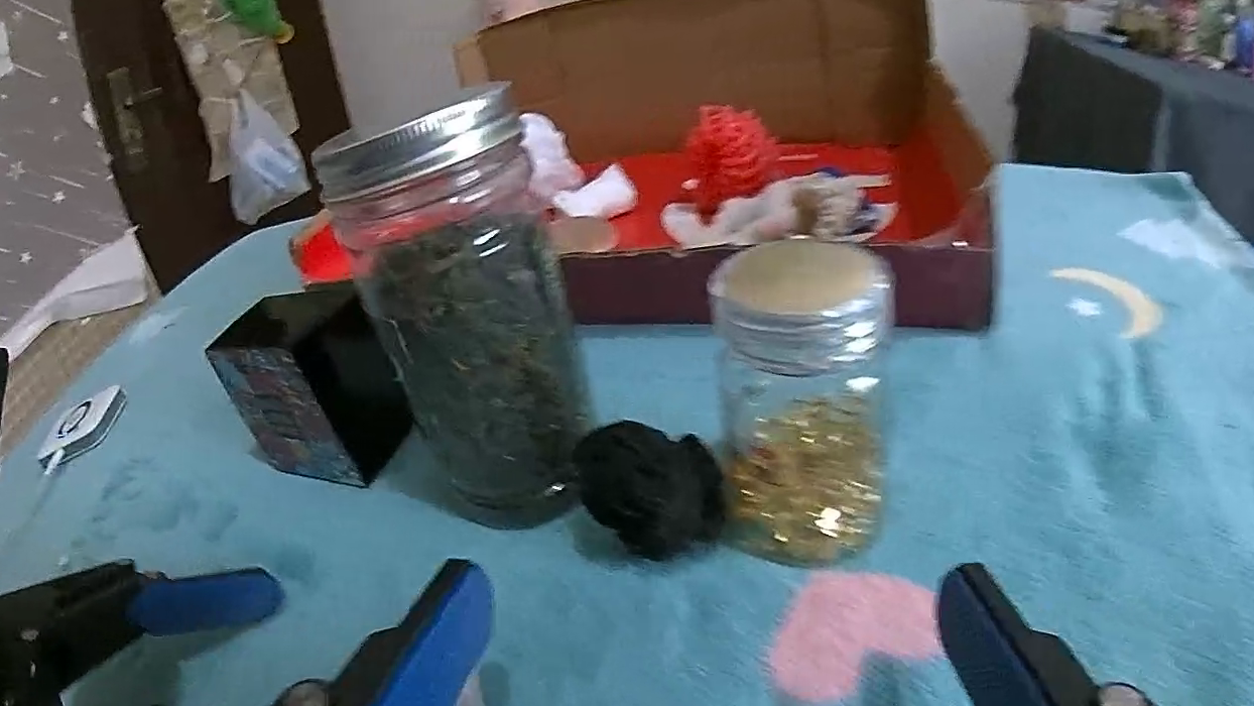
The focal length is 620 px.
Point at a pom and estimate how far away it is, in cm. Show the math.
Position in the image: (650, 490)
Opposite edges: (628, 420), (676, 558)
Span in pixels = sqrt((676 - 628)^2 + (558 - 420)^2) = 146 px
Real span ≈ 3.9 cm
Distance = focal length * real span / span in pixels = 620 * 3.9 / 146 = 16.6 cm
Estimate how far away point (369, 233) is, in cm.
13.0
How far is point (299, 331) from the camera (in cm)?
18.2
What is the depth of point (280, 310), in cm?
20.1
